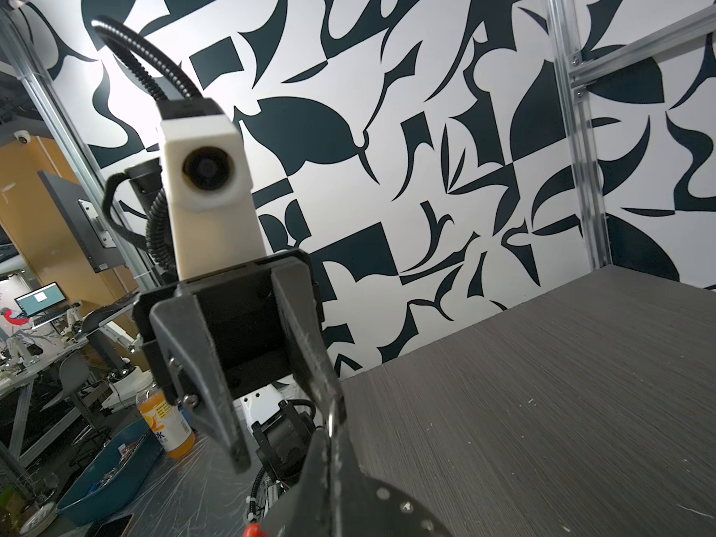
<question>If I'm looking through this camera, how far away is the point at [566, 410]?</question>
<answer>47.3 cm</answer>
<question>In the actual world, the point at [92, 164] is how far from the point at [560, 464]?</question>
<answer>96.9 cm</answer>
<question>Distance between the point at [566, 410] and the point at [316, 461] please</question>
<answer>52.8 cm</answer>
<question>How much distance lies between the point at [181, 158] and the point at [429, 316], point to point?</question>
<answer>74.5 cm</answer>
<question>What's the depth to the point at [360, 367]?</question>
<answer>81.0 cm</answer>
